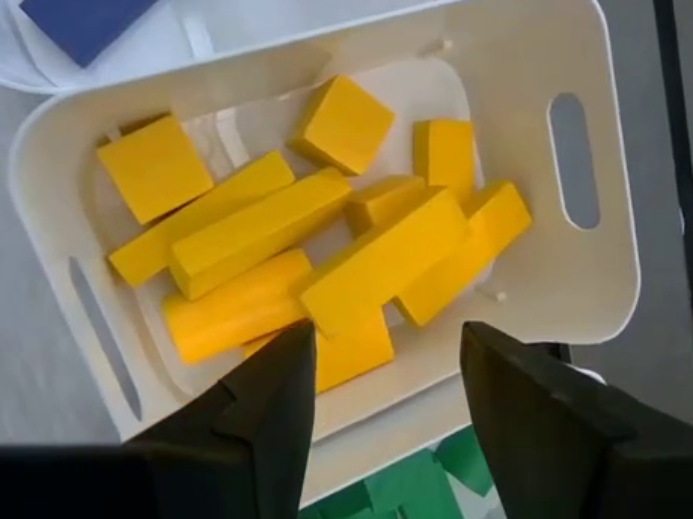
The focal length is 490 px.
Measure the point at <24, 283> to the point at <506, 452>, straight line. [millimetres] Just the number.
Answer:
191
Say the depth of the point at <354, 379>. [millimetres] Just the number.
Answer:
216
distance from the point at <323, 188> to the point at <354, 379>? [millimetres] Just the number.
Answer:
85
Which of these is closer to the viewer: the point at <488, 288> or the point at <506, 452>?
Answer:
point at <506, 452>
